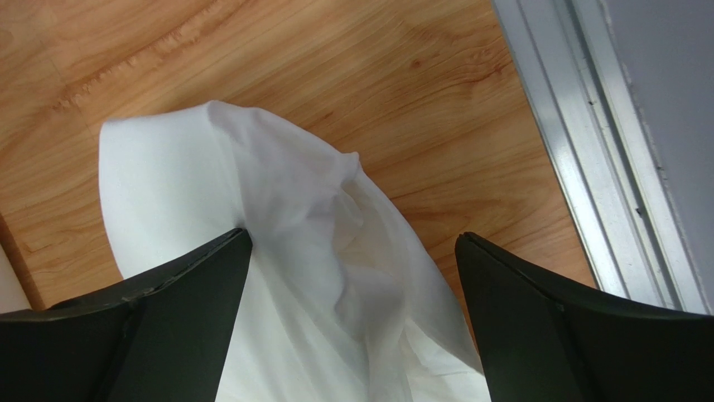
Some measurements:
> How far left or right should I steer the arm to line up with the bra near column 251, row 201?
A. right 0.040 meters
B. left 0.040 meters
B. left 0.040 meters
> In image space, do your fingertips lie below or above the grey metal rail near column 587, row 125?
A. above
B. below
B. below
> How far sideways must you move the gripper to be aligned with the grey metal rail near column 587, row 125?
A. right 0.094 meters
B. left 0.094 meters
A. right 0.094 meters
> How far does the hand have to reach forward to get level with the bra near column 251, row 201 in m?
0.010 meters
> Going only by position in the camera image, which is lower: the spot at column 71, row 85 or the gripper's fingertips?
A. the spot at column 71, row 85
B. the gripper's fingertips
B. the gripper's fingertips
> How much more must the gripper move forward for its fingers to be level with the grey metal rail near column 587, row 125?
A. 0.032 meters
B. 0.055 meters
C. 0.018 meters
A. 0.032 meters
